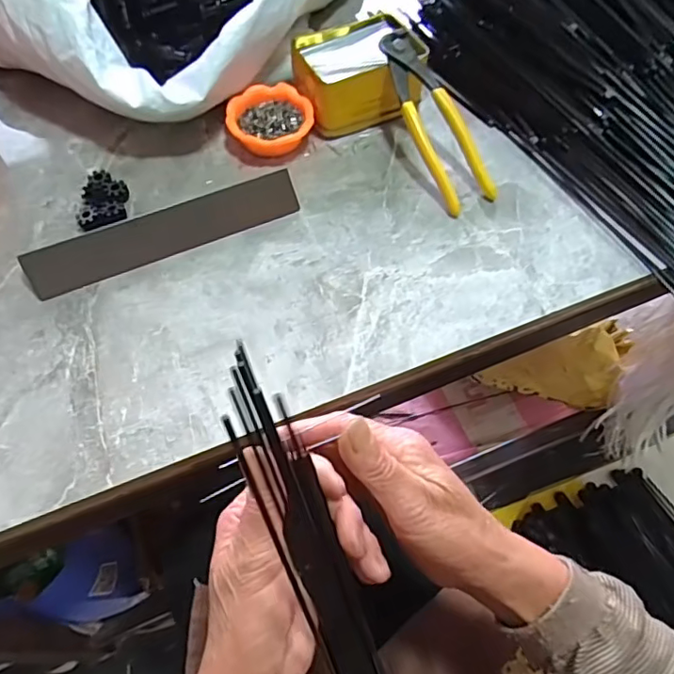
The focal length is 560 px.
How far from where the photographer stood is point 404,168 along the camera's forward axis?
1.684 feet

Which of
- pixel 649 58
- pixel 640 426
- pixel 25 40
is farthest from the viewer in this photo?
pixel 640 426

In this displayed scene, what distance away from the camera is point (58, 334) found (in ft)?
1.349

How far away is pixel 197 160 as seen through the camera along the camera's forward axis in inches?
19.95

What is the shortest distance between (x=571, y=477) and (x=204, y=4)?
1.103m

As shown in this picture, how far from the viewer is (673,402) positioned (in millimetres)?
1013

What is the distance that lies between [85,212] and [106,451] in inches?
8.09

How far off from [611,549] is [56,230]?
1.036 m

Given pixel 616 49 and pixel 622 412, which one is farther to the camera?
pixel 622 412

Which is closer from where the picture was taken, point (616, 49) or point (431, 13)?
point (616, 49)

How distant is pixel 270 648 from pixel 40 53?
486mm

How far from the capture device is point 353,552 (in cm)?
30.2

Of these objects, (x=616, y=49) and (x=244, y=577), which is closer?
(x=244, y=577)

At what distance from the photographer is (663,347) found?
94.0 centimetres

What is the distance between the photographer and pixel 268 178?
1.537 feet

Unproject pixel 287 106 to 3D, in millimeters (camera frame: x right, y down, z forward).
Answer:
(-47, -220, 532)

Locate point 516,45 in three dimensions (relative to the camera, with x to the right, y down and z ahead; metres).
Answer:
(0.176, -0.287, 0.548)

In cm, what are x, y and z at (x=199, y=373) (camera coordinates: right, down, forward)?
(-9.8, 2.6, 39.7)

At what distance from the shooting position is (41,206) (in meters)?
0.475

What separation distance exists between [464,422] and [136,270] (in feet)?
3.098

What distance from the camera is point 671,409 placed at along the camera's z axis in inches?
40.66

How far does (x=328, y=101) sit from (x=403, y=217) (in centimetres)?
13.0

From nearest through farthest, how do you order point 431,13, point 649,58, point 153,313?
point 153,313 < point 649,58 < point 431,13
